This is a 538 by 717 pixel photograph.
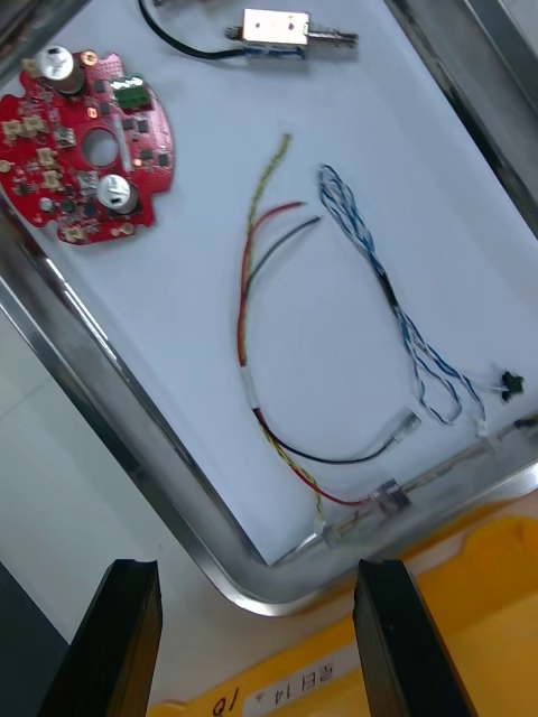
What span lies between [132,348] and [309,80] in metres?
0.165

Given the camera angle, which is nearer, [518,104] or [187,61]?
[518,104]

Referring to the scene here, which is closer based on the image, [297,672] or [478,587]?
[478,587]

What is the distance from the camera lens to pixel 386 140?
0.699 ft

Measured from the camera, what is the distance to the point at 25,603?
0.287 metres

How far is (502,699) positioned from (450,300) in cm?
17.7

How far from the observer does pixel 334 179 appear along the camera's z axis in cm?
21.9

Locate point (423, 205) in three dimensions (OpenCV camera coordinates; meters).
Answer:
(0.080, -0.075, 0.216)

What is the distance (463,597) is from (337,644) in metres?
0.077

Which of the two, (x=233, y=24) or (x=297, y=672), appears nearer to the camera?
(x=233, y=24)

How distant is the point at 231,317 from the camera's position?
23.7 cm

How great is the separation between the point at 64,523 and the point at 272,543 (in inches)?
5.20

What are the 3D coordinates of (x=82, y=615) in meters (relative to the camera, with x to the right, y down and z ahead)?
(-0.116, 0.170, 0.288)

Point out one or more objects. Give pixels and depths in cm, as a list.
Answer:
- orange bin [471,605]: 19.8 cm
- circuit board [90,146]: 22.6 cm

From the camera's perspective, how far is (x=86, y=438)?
26.4 centimetres

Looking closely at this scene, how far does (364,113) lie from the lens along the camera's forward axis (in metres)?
0.212

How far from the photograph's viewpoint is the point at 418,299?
0.224 meters

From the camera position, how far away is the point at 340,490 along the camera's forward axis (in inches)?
9.66
